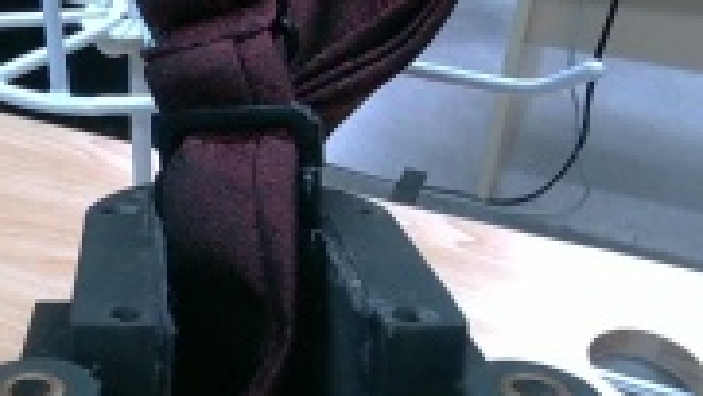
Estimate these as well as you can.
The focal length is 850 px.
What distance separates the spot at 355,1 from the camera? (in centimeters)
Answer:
Somewhere near 11.4 centimeters.
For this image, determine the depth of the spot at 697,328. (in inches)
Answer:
It's about 17.3 inches away.
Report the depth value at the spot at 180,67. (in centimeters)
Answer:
Its depth is about 9.8 centimeters.
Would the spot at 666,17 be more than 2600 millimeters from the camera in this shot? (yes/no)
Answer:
no
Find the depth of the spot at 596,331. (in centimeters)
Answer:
Close to 42.9 centimeters.
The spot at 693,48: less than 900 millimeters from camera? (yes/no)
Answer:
no
